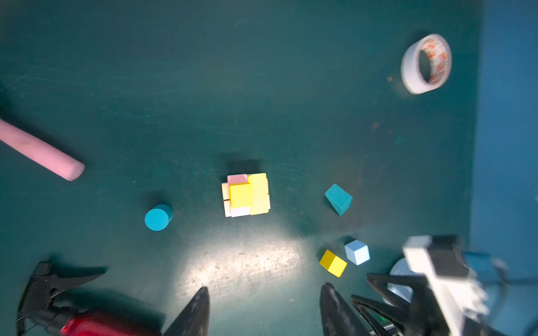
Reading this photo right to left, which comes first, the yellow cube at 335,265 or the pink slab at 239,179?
The yellow cube
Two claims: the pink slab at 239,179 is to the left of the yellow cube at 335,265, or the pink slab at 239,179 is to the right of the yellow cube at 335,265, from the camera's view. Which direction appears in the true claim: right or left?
Left
